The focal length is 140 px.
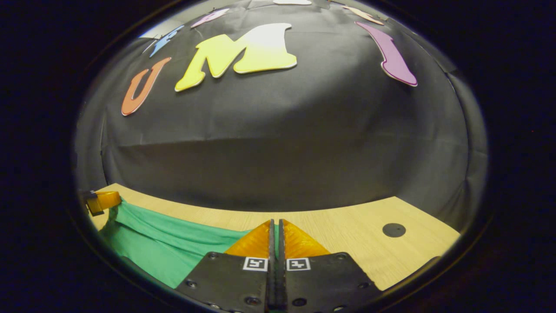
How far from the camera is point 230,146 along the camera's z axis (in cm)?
25.8

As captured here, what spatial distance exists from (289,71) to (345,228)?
370 millimetres

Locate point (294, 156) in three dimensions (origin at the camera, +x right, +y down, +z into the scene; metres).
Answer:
(0.030, -0.008, 0.264)

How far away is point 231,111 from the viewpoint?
247 millimetres

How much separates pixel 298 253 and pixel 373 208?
295mm

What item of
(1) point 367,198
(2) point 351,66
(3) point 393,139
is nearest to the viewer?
(2) point 351,66

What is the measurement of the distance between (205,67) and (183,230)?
1.410 feet

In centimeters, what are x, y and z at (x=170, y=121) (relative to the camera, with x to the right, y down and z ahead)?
(-27.6, -11.0, 25.9)

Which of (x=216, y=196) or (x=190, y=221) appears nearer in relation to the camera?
(x=190, y=221)

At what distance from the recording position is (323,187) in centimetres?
28.3

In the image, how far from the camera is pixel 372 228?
0.193 metres

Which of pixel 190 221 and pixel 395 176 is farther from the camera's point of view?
pixel 395 176

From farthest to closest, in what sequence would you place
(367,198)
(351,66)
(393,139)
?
(367,198), (393,139), (351,66)

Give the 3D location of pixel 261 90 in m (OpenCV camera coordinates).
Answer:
(-0.035, -0.156, 0.240)

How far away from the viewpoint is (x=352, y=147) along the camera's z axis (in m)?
0.258

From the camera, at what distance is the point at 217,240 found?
0.584 ft

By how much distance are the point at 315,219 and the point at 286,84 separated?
1.036 feet

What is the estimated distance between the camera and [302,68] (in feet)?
0.749

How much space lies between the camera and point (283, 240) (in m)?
0.093

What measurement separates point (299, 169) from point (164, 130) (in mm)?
356

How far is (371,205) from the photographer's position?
11.07 inches

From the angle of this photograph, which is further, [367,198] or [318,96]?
[367,198]

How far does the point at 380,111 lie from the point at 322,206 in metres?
0.281
